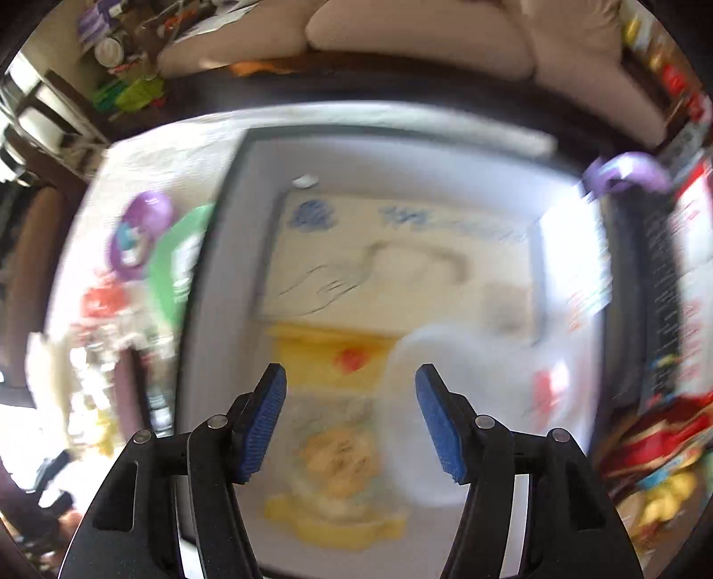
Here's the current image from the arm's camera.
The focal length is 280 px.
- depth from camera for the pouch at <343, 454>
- 22.2 cm
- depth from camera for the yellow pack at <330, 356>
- 24.2 cm
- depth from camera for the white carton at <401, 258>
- 25.1 cm
